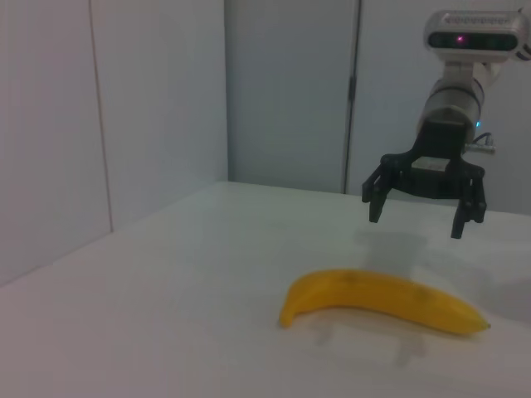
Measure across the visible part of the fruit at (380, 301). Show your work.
Real span ≈ 17.1 cm
Endpoints: (286, 297), (470, 305)
Apparent span = √((470 - 286)² + (305 - 297)²) = 184 px
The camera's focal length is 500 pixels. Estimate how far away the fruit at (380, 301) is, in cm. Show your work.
Depth = focal length × real span / apparent span = 500 × 17.1 / 184 = 46.5 cm
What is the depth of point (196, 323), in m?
0.483
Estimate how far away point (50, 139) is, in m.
0.588
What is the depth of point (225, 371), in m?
0.412
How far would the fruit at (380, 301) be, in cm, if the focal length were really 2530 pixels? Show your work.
Depth = focal length × real span / apparent span = 2530 × 17.1 / 184 = 235.1 cm
